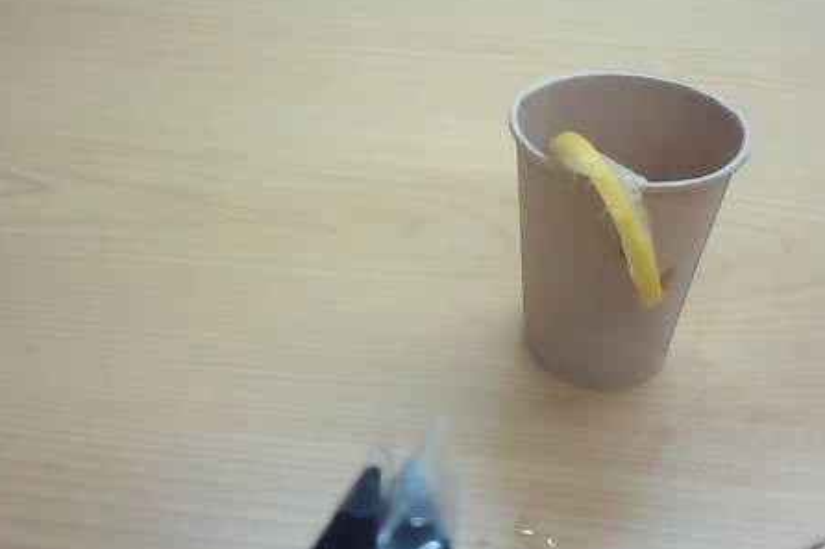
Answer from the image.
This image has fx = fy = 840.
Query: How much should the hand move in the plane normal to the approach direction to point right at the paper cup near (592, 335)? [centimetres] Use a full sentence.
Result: To line the gripper up with the paper cup near (592, 335) in its own frame, it should move 4.9 centimetres right and 10.6 centimetres down.
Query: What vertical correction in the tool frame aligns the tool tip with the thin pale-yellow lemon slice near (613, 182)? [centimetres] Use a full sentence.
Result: For the arm to point straight at the thin pale-yellow lemon slice near (613, 182), its up/down shift in the gripper frame is 3.1 centimetres down.
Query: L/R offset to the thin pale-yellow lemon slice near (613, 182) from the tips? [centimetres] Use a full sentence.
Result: Measured sideways from the fingers, the position of the thin pale-yellow lemon slice near (613, 182) is 4.5 centimetres right.
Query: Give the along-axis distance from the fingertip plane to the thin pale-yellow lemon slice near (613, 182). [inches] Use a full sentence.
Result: The forward distance from the fingertips along the tool axis to the thin pale-yellow lemon slice near (613, 182) is 5.0 inches.
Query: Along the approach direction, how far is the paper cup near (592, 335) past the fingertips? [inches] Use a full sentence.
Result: The approach-axis offset between the TCP and the paper cup near (592, 335) is 6.1 inches.
